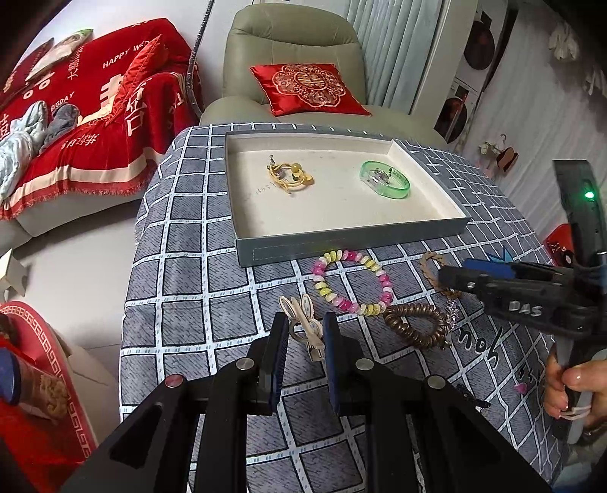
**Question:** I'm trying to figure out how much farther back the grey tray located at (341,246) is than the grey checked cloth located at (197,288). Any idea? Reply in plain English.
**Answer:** Close to 3.4 cm.

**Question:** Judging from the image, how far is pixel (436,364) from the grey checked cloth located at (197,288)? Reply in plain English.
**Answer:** Close to 21.0 cm.

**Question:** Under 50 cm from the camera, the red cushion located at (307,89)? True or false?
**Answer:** False.

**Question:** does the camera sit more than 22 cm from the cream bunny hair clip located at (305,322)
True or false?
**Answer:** False.

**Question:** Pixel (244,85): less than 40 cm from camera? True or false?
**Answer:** False.

